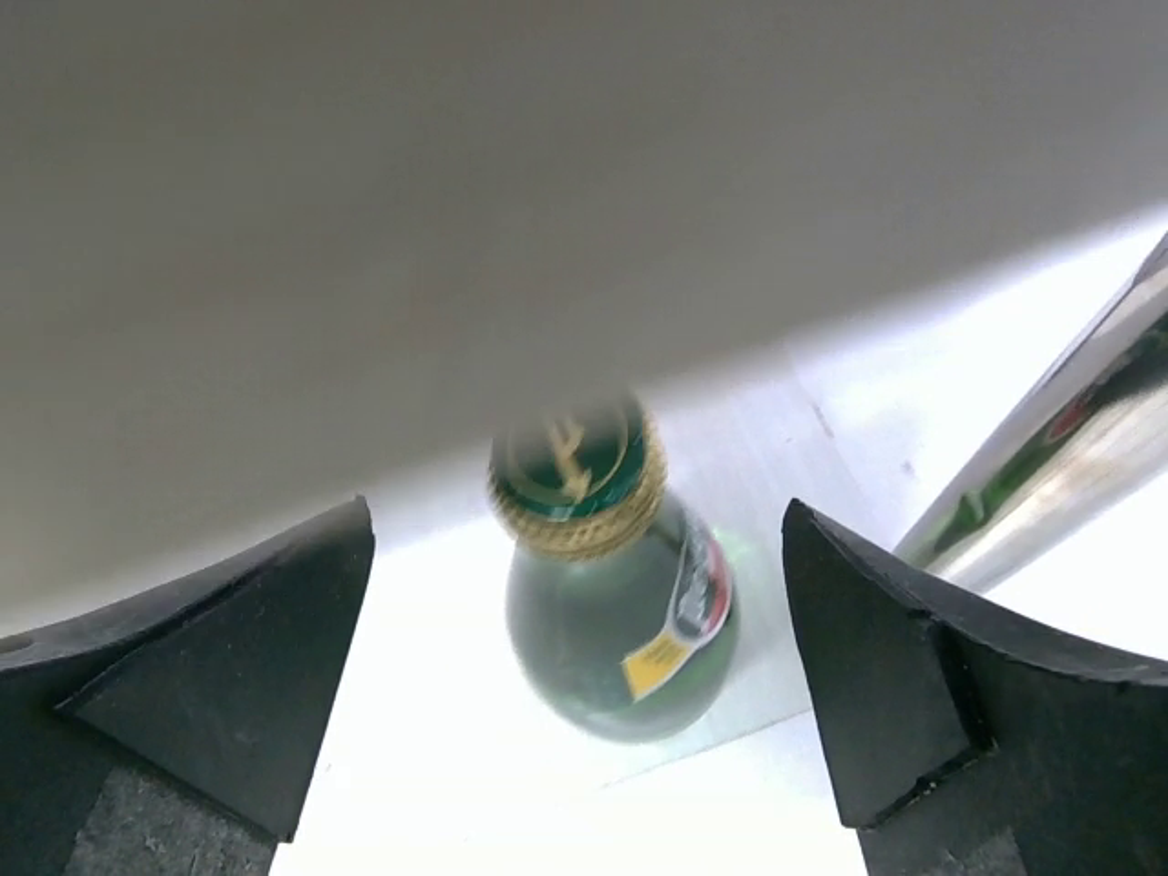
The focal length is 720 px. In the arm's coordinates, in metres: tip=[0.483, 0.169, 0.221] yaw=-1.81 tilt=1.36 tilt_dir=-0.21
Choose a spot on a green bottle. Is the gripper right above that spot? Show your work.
Green bottle: at (623, 612)
Spot straight below the gripper: (637, 650)
Gap right in the picture ≈ 0.009 m
Gap up in the picture ≈ -0.017 m (as if seen from straight overhead; perspective puts the point's pixel above the landing spot)
Picture right, in the arm's axes = (cos(yaw), sin(yaw)) = (cos(-1.81), sin(-1.81)) = (-0.237, -0.972)
Picture up, in the arm's axes = (-sin(yaw), cos(yaw)) = (0.972, -0.237)
Move = gap right × picture right + gap up × picture up = 0.009 × (-0.237, -0.972) + (-0.017) × (0.972, -0.237) = (-0.019, -0.005) m
Target = tip + move = (0.483, 0.169) + (-0.019, -0.005) = (0.464, 0.164) m
Distance to move = √((-0.019)² + (-0.005)²) = 0.01965 m
Lined up (within 0.02 m)? 0.01965 < 0.02, so yes
